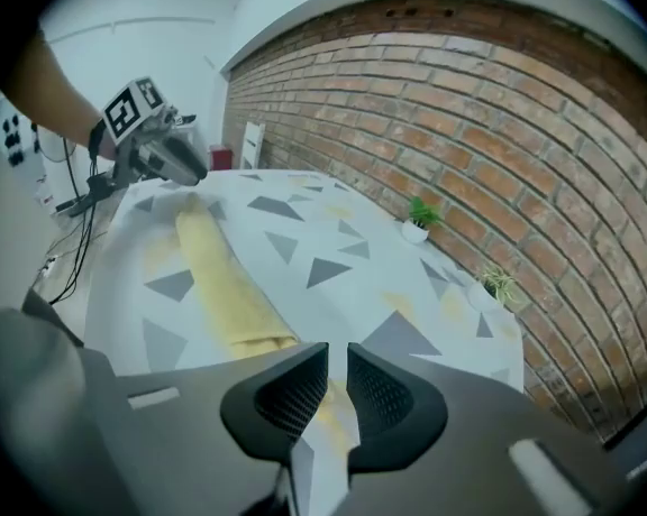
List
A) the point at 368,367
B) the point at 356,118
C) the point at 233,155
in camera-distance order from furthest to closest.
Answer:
the point at 233,155, the point at 356,118, the point at 368,367

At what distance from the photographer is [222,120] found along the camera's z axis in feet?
5.650

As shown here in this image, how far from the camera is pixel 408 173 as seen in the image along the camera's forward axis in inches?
14.96

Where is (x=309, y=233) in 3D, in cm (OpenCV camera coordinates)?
(-2.4, -4.1, 28.2)

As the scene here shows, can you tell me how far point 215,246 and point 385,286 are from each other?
24.1 cm

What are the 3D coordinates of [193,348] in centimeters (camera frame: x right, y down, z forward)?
(-11.1, 7.5, 11.5)

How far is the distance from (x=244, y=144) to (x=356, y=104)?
980 mm

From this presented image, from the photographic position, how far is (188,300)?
0.144 meters

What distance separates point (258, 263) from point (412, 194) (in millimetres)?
400

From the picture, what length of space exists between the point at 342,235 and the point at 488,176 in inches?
13.46

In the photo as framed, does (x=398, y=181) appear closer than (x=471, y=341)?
No

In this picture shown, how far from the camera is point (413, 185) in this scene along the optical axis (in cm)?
37.8

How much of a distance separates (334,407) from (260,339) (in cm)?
8.5

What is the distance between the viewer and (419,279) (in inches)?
10.27

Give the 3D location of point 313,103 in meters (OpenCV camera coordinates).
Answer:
(-0.052, -0.630, 0.549)

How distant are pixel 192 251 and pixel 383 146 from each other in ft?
1.650

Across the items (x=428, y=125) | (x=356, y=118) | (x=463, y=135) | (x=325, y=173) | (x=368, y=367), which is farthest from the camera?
(x=325, y=173)

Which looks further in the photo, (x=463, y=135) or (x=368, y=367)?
(x=463, y=135)

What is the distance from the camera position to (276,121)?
0.780 m

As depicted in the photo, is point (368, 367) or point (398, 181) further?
point (398, 181)

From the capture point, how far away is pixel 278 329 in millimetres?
149

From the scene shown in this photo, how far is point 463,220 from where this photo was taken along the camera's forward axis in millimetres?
307

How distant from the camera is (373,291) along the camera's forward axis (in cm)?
21.8
